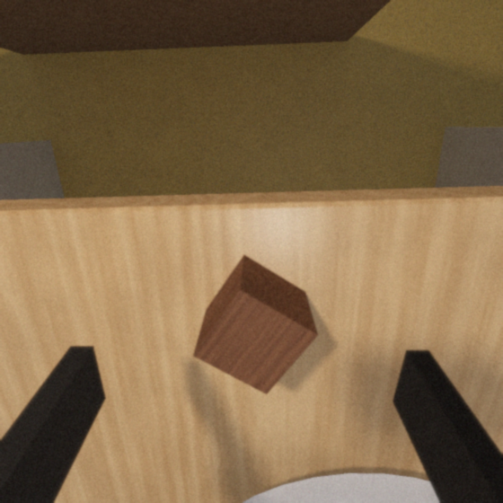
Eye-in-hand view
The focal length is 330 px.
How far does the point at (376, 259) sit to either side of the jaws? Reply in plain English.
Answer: It comes to 6.1 centimetres to the right.
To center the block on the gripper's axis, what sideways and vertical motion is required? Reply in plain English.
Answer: 0.3 centimetres to the right and 0.5 centimetres up.
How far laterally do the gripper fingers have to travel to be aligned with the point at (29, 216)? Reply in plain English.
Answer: I'd say 10.4 centimetres to the left.
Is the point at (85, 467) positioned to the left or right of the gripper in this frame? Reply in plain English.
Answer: For the point at (85, 467), it's left.
